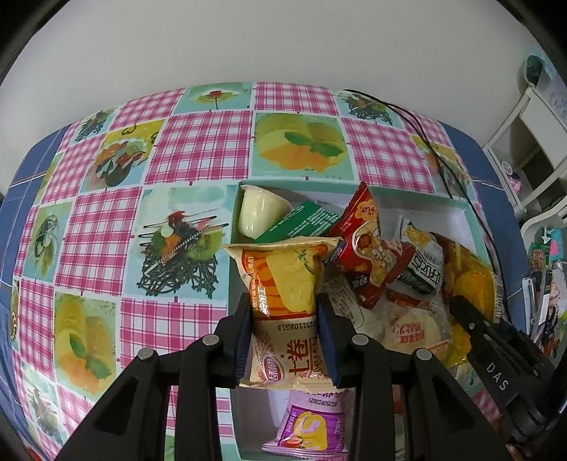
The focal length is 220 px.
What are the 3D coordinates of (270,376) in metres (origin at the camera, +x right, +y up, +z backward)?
(-0.006, -0.068, -0.097)

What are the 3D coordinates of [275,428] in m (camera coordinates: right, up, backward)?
(-0.006, -0.152, -0.131)

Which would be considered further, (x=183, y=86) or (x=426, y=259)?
(x=183, y=86)

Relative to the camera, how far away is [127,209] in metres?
0.192

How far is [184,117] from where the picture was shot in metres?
0.244

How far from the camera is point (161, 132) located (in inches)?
9.13

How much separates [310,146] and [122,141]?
26.5 centimetres

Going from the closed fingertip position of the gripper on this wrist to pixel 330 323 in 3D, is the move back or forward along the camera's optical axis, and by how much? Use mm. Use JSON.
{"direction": "back", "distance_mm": 43}

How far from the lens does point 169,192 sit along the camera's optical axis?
0.203m

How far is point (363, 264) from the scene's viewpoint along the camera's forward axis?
0.457 feet

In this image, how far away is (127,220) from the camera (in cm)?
18.8

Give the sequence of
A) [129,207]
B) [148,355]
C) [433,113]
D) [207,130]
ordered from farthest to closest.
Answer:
1. [433,113]
2. [207,130]
3. [129,207]
4. [148,355]

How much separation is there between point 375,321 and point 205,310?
13.4 cm

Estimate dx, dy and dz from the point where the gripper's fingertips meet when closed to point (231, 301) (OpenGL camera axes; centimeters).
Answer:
(-4.1, -1.2, -3.9)

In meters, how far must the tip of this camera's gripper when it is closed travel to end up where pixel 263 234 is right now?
0.057

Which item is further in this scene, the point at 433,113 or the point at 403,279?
the point at 433,113

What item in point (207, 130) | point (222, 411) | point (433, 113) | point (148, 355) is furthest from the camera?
point (433, 113)

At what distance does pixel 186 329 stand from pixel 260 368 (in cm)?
9.2

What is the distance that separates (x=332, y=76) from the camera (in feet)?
0.961

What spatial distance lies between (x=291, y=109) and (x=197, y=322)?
283 millimetres

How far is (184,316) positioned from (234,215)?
0.095 metres

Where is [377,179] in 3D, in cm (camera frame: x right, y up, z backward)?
(11.2, 7.5, -23.2)

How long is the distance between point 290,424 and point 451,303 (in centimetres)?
16.7

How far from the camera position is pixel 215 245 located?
18.9 centimetres

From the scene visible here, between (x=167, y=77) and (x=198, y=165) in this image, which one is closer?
(x=198, y=165)

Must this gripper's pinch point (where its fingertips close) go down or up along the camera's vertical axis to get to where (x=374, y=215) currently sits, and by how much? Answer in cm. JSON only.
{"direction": "up", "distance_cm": 5.4}

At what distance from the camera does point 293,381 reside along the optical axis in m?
0.097
